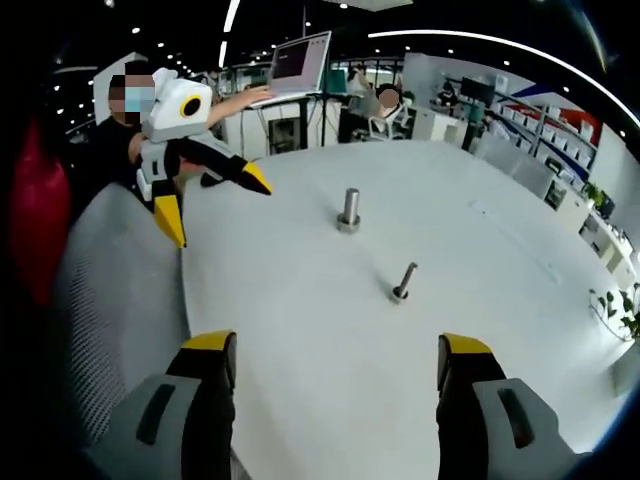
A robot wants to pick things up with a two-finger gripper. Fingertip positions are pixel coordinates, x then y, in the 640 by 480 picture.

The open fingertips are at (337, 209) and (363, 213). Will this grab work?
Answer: Yes

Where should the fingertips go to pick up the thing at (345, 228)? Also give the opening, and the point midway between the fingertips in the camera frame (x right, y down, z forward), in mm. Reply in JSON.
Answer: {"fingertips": [[340, 207], [361, 210]], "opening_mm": 31, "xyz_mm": [34, -51, 305]}

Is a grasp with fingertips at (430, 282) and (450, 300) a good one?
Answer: No

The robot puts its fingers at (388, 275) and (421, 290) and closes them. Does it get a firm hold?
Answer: Yes

